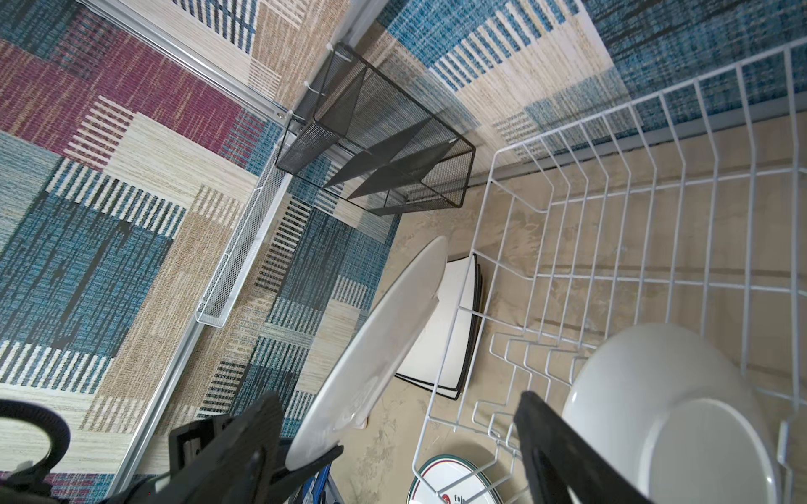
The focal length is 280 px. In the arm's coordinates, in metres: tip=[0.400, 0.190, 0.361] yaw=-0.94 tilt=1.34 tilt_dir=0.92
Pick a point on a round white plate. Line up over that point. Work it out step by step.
Round white plate: at (662, 406)
Where the gripper would land: (615, 460)
Error right in the image ~ 0.034 m
Error up in the image ~ 0.025 m
Image right, in the arm's axes = (cos(yaw), sin(yaw)) = (cos(-0.94), sin(-0.94)) = (0.590, -0.808)
Image up, in the arm's axes = (-sin(yaw), cos(yaw)) = (0.808, 0.590)
Move = error right * image right + error up * image up = 0.034 * (0.590, -0.808) + 0.025 * (0.808, 0.590) = (0.040, -0.013) m
Target = tip + move = (0.400, 0.190) + (0.040, -0.013) = (0.440, 0.177) m
Length of the move = sqrt(0.040**2 + (-0.013)**2) = 0.042 m
Lined up before moving (within 0.02 m)? 0.042 >= 0.02, so no
